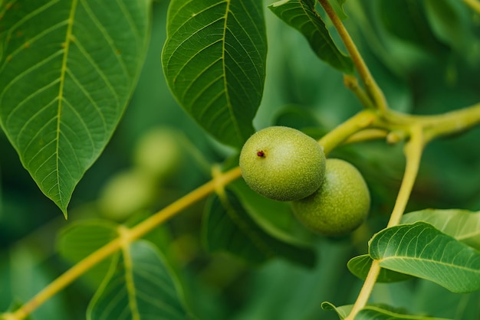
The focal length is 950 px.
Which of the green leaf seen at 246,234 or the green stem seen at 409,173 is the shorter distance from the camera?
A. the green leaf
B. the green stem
B. the green stem
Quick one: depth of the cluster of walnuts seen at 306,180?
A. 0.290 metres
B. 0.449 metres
B. 0.449 metres
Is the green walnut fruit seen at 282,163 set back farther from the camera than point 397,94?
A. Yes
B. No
B. No
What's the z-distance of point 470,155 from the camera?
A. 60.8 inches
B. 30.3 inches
B. 30.3 inches
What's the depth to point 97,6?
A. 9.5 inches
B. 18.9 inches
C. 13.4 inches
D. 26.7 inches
B. 18.9 inches
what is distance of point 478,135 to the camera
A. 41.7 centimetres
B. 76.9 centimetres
B. 76.9 centimetres
